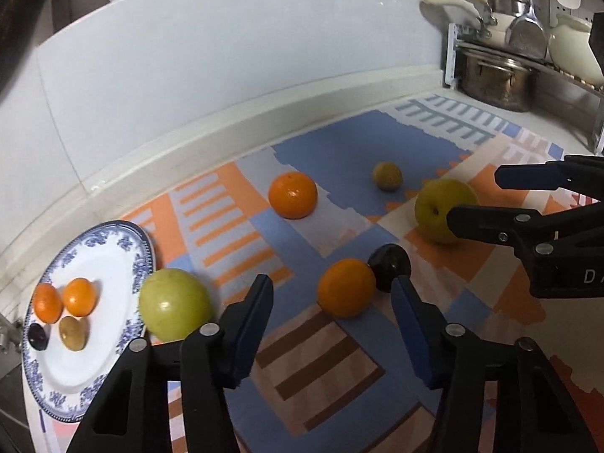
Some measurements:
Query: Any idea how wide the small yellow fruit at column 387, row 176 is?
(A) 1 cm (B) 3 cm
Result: B
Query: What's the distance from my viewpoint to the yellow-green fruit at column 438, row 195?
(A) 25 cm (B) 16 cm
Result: B
